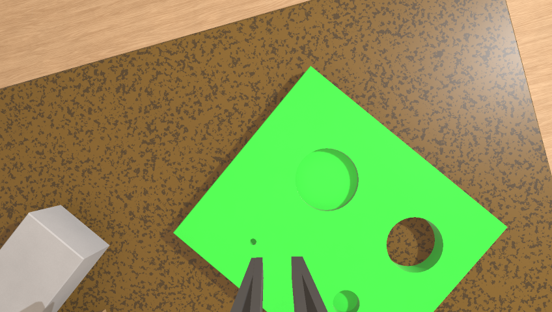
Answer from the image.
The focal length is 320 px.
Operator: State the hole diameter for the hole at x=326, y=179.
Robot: 5.0 cm.
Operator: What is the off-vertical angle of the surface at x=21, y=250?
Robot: 90 deg.
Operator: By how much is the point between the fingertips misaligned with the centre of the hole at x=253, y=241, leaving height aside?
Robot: 4.3 cm.
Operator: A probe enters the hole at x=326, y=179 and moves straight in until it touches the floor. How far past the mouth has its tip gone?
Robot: 0.6 cm.
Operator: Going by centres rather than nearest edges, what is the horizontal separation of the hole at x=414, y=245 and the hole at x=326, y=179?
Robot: 8.5 cm.
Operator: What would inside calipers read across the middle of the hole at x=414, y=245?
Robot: 4.4 cm.
